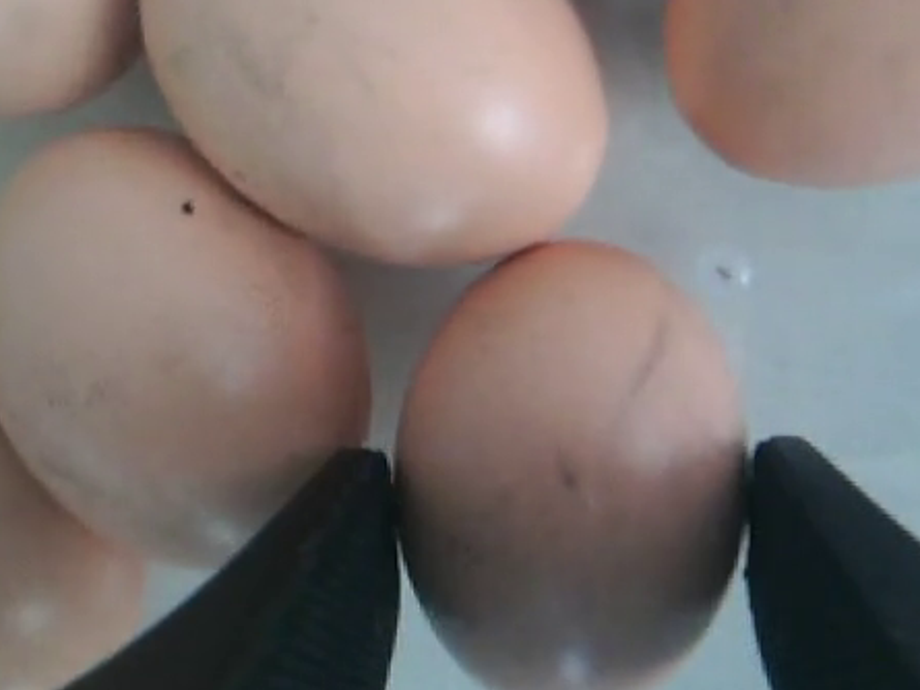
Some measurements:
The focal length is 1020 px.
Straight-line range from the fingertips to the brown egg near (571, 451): 2.0 cm.
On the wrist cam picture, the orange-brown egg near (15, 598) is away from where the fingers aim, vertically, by 1.6 cm down.
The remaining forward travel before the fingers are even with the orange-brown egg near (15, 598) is 0.8 cm.
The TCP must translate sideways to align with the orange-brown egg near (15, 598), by 7.1 cm to the left.
